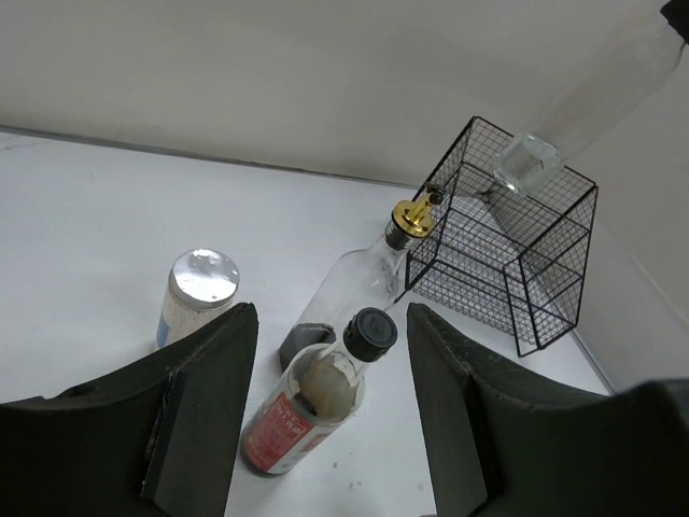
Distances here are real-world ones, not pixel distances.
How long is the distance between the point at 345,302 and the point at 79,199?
379 millimetres

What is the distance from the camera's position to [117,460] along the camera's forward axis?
0.06 meters

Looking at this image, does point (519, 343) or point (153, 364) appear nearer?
point (153, 364)

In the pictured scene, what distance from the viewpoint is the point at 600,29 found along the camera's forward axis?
0.78 m

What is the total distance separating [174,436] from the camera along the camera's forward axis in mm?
80

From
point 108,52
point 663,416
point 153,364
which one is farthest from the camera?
point 108,52

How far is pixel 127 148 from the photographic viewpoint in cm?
63.1

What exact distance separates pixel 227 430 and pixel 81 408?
2.43 inches

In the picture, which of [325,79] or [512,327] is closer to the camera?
[325,79]

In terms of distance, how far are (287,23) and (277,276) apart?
35.4 centimetres

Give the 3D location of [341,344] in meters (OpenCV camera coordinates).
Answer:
(-0.004, 0.054, 0.287)

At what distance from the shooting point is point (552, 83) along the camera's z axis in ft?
2.79

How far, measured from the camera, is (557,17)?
2.382 feet

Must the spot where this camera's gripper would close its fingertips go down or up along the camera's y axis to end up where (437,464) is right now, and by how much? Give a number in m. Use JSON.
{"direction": "down", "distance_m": 0.031}

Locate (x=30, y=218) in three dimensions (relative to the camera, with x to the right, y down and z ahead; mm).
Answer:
(-368, -54, 484)

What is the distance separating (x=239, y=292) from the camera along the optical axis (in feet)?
1.79

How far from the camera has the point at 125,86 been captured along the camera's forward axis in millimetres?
575

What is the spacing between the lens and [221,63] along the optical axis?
1.956 ft

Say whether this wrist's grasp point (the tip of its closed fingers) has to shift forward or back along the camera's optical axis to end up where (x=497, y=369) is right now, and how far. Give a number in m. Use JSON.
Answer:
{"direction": "back", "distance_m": 0.065}

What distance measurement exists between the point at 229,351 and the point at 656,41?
0.48 m

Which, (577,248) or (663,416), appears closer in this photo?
(663,416)

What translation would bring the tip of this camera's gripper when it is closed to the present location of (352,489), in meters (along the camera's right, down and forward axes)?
(0.011, 0.227, 0.303)

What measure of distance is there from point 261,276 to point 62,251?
232mm

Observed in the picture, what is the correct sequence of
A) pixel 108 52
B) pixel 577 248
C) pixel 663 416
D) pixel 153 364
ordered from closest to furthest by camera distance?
1. pixel 663 416
2. pixel 153 364
3. pixel 108 52
4. pixel 577 248

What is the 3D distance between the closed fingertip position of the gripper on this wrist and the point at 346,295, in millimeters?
250

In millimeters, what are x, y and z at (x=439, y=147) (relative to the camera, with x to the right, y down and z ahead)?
(195, -248, 887)

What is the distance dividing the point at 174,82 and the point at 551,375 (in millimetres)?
758
